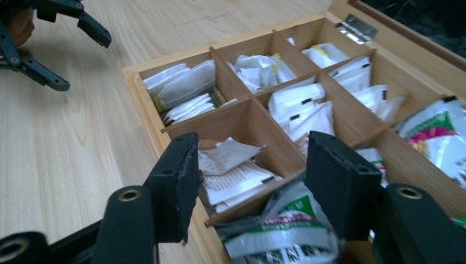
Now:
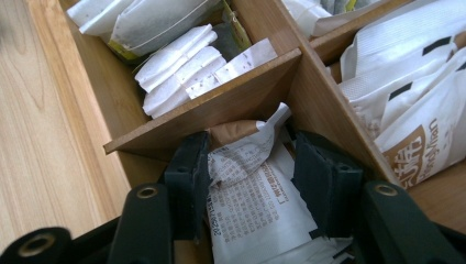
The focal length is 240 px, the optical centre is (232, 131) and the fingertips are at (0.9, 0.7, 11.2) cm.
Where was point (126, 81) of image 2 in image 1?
[159, 119]
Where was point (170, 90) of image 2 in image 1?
[186, 118]
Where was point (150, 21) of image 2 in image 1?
[178, 89]
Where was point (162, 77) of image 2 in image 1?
[182, 113]
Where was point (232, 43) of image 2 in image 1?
[217, 103]
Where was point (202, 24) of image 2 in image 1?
[203, 93]
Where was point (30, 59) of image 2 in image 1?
[80, 115]
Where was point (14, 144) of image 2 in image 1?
[57, 164]
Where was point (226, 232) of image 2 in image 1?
[215, 188]
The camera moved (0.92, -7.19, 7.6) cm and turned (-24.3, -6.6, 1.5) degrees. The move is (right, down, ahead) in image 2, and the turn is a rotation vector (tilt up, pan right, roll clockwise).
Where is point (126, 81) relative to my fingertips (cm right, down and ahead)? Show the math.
In image 1: (159, 119)
Lens distortion: small
Without the rotation = (159, 119) rotated by (24.3, 6.6, -1.5) degrees = (180, 12)
Parallax in y = 12 - 81 = -69 px
Pixels from centre = 12 - 131 = -119 px
Depth = (focal length * move down - pixels from centre * move ahead) / parallax = (240 * (-7.19) - (-119) * 7.6) / (-69) = (-1725.6 - (-904.4)) / (-69) = -821.2 / (-69) = 11.9 cm
Right of the camera = (x - centre x) * depth / focal length = (126 - 232) * 11.9 / 240 = -5.3 cm
Down from the camera = (y - centre y) * depth / focal length = (81 - 131) * 11.9 / 240 = -2.5 cm
Offset = (right, down, depth) - fingertips = (-5.3, -2.5, 11.9) - (0.9, 0.7, 11.2) = (-6.2, -3.2, 0.7) cm
Between the fingers? no
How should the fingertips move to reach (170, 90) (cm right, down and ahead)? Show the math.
In image 1: (186, 118)
Lens distortion: small
Without the rotation = (186, 118) rotated by (24.3, 6.6, -1.5) degrees = (209, 9)
Parallax in y = 9 - 90 = -81 px
Pixels from centre = 9 - 131 = -122 px
Depth = (focal length * move down - pixels from centre * move ahead) / parallax = (240 * (-7.19) - (-122) * 7.6) / (-81) = (-1725.6 - (-927.2)) / (-81) = -798.4 / (-81) = 9.9 cm
Right of the camera = (x - centre x) * depth / focal length = (170 - 232) * 9.9 / 240 = -2.6 cm
Down from the camera = (y - centre y) * depth / focal length = (90 - 131) * 9.9 / 240 = -1.7 cm
Offset = (right, down, depth) - fingertips = (-2.6, -1.7, 9.9) - (0.9, 0.7, 11.2) = (-3.5, -2.4, -1.3) cm
Between the fingers? no
